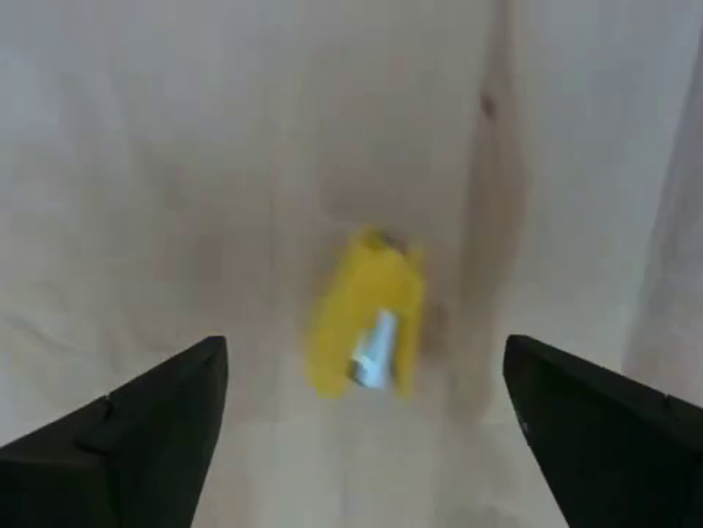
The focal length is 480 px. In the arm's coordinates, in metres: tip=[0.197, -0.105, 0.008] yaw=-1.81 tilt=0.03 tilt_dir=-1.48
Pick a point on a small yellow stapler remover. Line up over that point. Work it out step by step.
Small yellow stapler remover: at (363, 314)
Where the gripper would land: (360, 336)
Gap right in the image ~ 0.001 m
Gap up in the image ~ 0.006 m
Image right, in the arm's axes = (cos(yaw), sin(yaw)) = (cos(-1.81), sin(-1.81)) = (-0.237, -0.972)
Image up, in the arm's axes = (-sin(yaw), cos(yaw)) = (0.972, -0.237)
Move = gap right * image right + gap up * image up = 0.001 * (-0.237, -0.972) + 0.006 * (0.972, -0.237) = (0.006, -0.002) m
Goal = tip + move = (0.197, -0.105) + (0.006, -0.002) = (0.203, -0.107) m
Distance to move = sqrt(0.006**2 + (-0.002)**2) = 0.006 m
Lined up before moving (within 0.02 m)? 0.006 < 0.02, so yes
